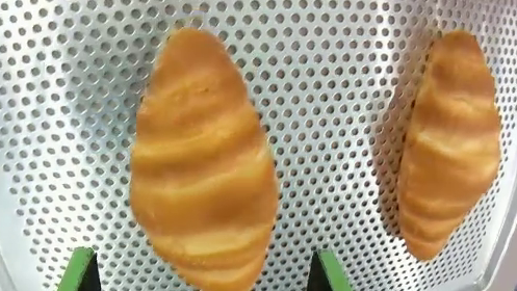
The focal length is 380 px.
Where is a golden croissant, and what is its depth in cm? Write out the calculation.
Pixel: (204, 194)
Edge pixels: (131, 154), (275, 174)
Apparent span = sqrt((275 - 131)^2 + (174 - 154)^2) = 145 px
Real span ≈ 6.4 cm
Distance = focal length * real span / apparent span = 380 * 6.4 / 145 = 16.8 cm
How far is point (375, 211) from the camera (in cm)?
22.5
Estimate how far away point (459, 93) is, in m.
0.165
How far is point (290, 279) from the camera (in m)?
0.237
